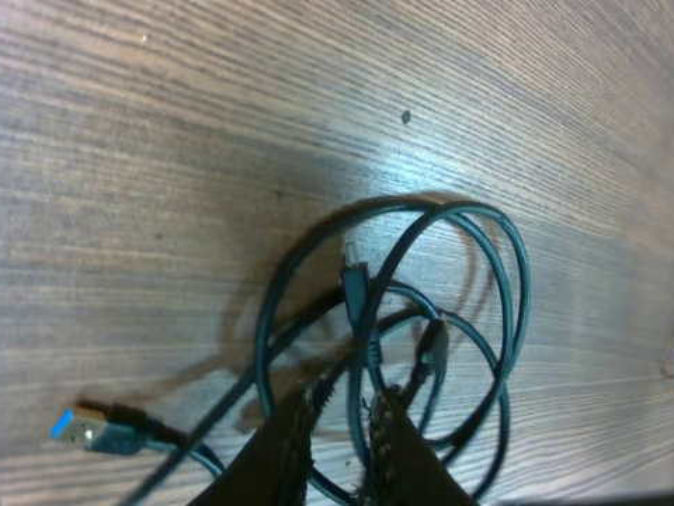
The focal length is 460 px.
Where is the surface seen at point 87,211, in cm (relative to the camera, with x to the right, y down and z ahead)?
(-7.5, -1.2, 13.8)

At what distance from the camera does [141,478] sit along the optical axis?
0.178 metres

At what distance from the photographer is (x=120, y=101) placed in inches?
5.24

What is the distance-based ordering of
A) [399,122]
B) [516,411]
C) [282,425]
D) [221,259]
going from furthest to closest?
[516,411] > [399,122] > [221,259] > [282,425]

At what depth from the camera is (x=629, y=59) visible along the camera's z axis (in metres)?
0.259

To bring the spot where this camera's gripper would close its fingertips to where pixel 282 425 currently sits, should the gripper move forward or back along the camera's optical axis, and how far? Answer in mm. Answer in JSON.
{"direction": "back", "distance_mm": 17}

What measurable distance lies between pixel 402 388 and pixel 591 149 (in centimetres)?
18.0

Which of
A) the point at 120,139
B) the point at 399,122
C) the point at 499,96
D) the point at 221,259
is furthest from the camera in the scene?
the point at 499,96

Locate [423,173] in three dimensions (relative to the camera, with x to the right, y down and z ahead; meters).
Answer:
(0.039, -0.036, 0.204)

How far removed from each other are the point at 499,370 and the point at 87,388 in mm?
222

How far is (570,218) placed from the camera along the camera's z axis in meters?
0.280

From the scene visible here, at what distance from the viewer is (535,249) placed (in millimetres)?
271

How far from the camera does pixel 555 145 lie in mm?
248

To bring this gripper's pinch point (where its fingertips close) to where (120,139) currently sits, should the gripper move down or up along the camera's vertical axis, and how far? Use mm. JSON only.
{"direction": "up", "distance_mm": 68}

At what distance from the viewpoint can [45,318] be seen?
142 mm

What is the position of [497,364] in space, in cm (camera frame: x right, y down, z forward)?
(9.9, 6.9, 27.7)

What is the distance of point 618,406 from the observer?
43.6 cm

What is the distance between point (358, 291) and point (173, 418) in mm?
87

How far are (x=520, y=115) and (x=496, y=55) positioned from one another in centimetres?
3.6

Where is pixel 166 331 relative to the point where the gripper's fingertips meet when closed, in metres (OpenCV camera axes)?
(-0.062, -0.006, 0.069)

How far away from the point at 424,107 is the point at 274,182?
0.243 ft

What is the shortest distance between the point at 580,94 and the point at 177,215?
222mm

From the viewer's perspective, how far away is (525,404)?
1.082 ft

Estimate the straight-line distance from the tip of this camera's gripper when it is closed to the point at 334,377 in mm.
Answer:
119

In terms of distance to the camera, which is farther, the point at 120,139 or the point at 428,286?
the point at 428,286

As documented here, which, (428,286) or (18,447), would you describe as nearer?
(18,447)
